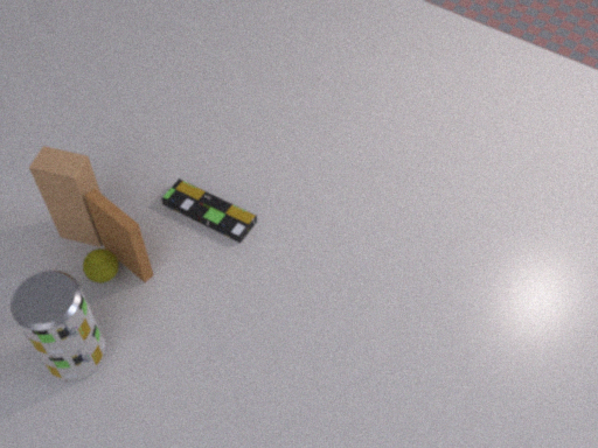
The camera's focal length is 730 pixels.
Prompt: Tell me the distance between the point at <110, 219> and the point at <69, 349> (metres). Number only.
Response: 0.145

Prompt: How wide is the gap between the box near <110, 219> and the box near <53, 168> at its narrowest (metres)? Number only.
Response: 0.005

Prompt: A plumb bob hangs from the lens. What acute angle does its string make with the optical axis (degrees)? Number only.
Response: 36

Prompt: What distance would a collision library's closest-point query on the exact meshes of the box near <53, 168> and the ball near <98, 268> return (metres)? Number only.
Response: 0.020

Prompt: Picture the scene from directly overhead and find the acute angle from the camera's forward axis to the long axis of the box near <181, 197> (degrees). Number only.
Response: 60

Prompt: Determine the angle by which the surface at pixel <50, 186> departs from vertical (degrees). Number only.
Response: 0

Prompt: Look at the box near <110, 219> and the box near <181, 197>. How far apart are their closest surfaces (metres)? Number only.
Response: 0.077

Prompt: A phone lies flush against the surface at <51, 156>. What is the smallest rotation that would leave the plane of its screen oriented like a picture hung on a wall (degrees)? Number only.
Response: 90

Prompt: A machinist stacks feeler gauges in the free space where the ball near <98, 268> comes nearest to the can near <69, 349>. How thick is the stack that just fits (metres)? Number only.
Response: 0.050

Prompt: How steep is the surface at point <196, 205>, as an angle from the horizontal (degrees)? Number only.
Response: 0

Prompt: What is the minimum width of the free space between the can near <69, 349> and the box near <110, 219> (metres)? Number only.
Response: 0.078

